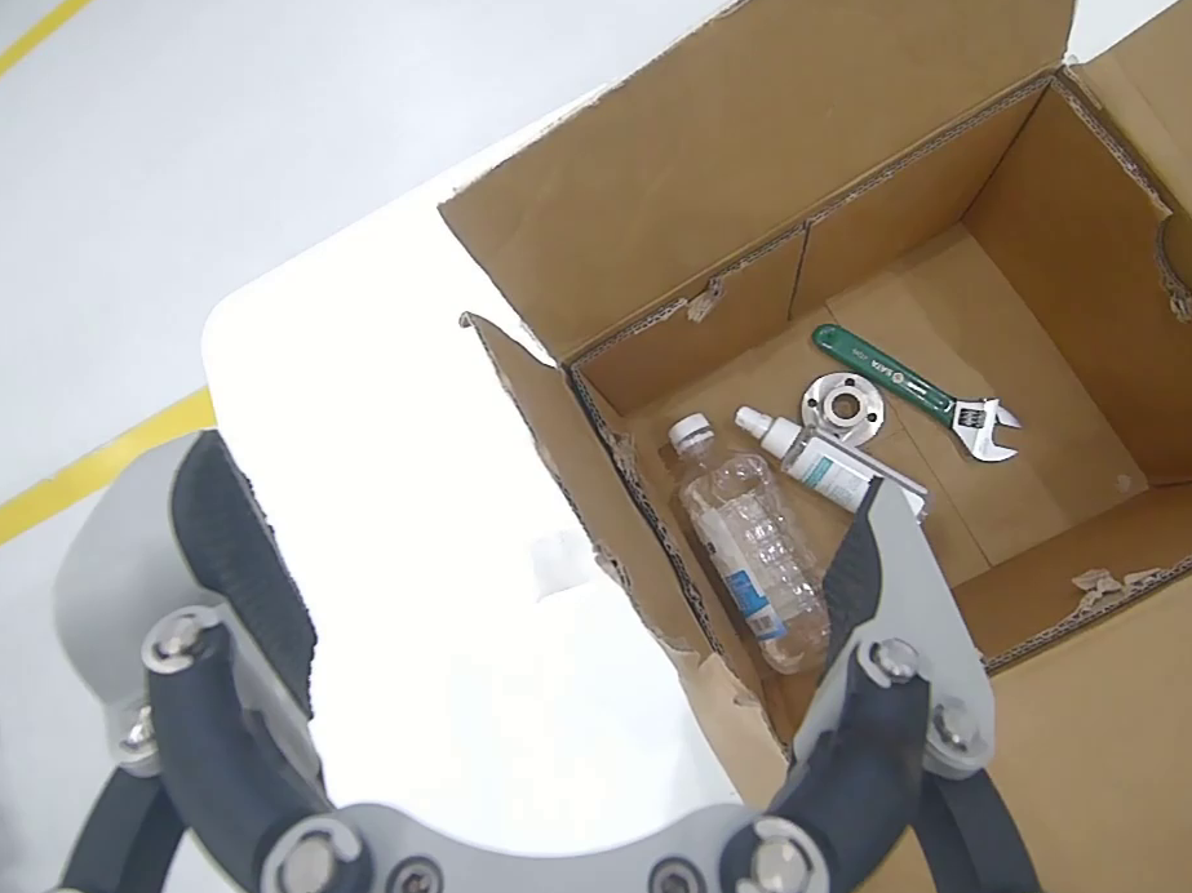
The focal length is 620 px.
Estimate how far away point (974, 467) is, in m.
0.424
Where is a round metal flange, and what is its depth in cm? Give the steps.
Location: (841, 407)
Endpoints: (805, 389), (882, 423)
Apparent size = √((882 − 805)² + (423 − 389)²) = 84 px
Actual size ≈ 5.9 cm
Distance = focal length × actual size ÷ apparent size = 620 × 5.9 ÷ 84 = 43.5 cm
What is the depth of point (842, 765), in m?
0.076
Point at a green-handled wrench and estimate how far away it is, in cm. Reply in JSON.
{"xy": [973, 421], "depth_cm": 42.6}
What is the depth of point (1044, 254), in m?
0.387
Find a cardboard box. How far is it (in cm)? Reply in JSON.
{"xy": [1151, 247], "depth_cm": 30.3}
